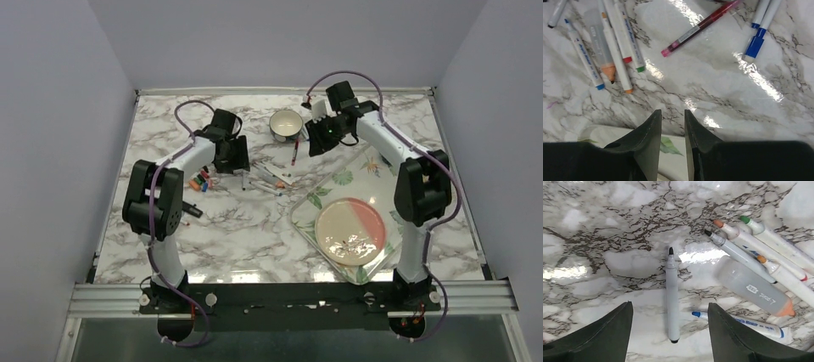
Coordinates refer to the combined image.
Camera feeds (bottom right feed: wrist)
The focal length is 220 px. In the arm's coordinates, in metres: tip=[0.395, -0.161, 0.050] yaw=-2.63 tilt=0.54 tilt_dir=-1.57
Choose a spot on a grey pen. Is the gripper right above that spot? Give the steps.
Grey pen: at (672, 282)
Spot straight below the gripper: (661, 288)
Gap right in the picture ≈ 0.011 m
Gap up in the picture ≈ 0.004 m
Picture right, in the arm's axes = (cos(yaw), sin(yaw)) = (cos(-2.63), sin(-2.63)) = (-0.872, -0.490)
Picture up, in the arm's axes = (-sin(yaw), cos(yaw)) = (0.490, -0.872)
Move = gap right × picture right + gap up × picture up = 0.011 × (-0.872, -0.490) + 0.004 × (0.490, -0.872) = (-0.008, -0.009) m
Goal = tip + move = (0.395, -0.161) + (-0.008, -0.009) = (0.387, -0.170) m
Distance to move = √((-0.008)² + (-0.009)²) = 0.012 m
Lined up (within 0.02 m)? 0.012 < 0.02, so yes
